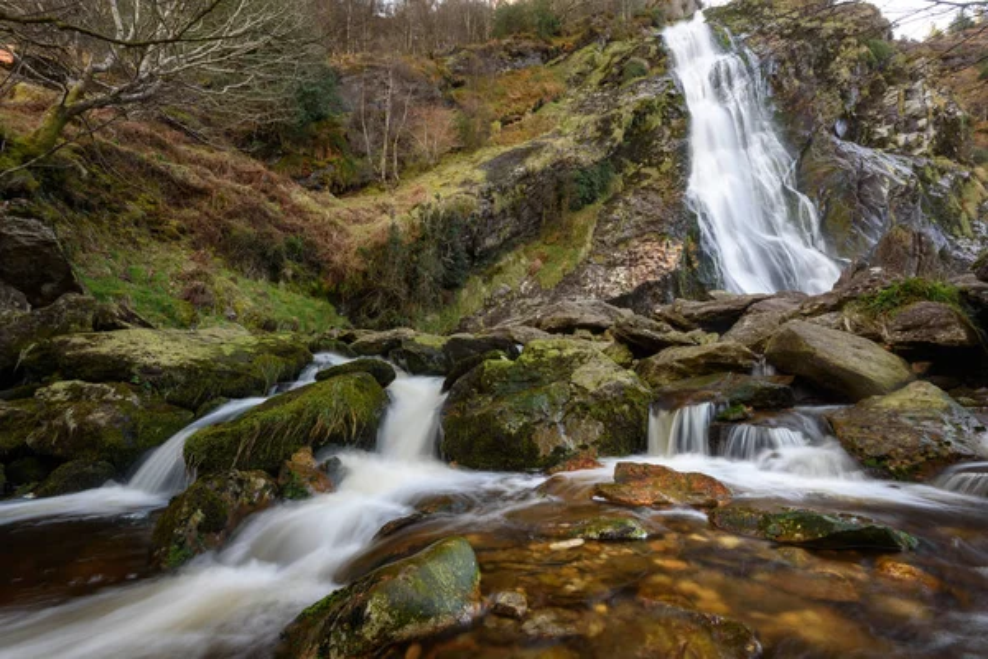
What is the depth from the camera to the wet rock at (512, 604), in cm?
220.7
